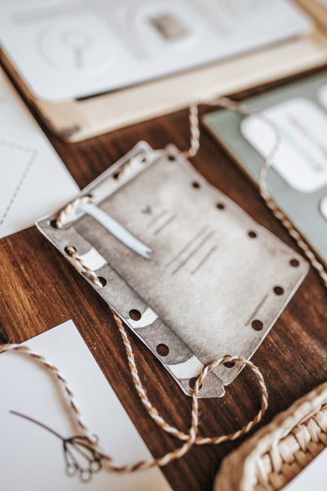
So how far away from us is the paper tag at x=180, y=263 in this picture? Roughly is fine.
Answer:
24 centimetres.
